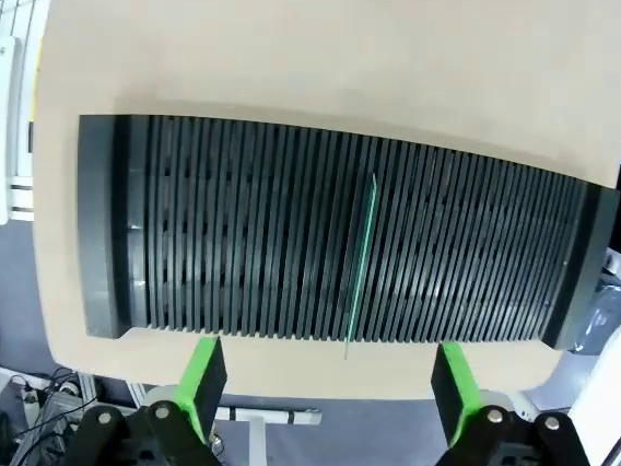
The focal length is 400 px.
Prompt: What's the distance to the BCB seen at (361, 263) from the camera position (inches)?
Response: 12.5 inches

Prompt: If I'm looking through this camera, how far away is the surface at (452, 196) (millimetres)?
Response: 312 millimetres

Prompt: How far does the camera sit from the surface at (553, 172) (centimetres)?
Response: 31.6 centimetres

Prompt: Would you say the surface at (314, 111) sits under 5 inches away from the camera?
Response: no

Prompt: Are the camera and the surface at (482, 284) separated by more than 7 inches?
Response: yes

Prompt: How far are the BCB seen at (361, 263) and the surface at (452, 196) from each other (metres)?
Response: 0.095 metres

